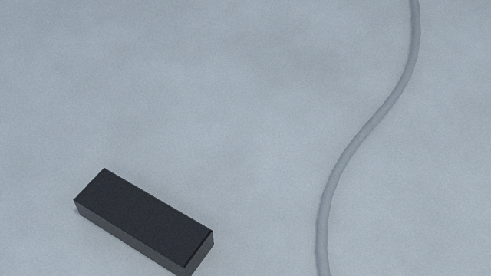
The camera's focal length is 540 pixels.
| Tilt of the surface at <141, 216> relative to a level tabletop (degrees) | 0 |
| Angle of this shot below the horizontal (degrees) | 52 |
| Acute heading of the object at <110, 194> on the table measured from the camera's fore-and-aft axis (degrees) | 58 |
